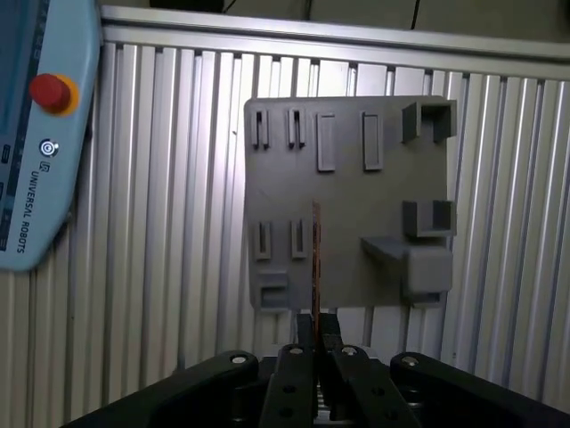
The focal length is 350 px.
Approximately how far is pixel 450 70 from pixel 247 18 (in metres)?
0.214

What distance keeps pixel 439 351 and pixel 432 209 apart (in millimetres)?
156

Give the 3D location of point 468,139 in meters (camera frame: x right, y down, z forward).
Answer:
(0.190, -0.081, 0.364)

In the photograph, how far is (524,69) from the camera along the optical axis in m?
0.361

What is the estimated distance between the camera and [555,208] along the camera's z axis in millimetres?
371

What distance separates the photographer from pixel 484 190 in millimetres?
368

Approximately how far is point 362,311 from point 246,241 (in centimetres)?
14.3

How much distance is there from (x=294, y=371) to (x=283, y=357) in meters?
0.011

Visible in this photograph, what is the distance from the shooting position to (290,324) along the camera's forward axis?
374mm

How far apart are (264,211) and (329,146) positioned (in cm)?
9.1

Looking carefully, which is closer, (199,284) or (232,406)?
(232,406)

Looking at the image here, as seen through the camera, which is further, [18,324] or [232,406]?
[18,324]

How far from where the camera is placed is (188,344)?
1.217 ft

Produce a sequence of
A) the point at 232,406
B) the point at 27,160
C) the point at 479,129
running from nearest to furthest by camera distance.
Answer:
the point at 232,406 < the point at 27,160 < the point at 479,129

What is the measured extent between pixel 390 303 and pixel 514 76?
0.882ft

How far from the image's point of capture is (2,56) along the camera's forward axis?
1.038ft

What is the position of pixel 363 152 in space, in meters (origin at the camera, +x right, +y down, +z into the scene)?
(0.078, -0.065, 0.350)

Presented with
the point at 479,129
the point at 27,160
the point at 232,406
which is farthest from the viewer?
the point at 479,129

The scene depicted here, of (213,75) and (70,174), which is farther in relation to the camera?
(213,75)

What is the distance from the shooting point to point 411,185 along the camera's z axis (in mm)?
358

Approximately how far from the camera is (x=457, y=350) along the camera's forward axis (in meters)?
0.379

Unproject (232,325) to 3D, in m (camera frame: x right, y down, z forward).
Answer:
(-0.057, 0.114, 0.372)

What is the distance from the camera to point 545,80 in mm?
363
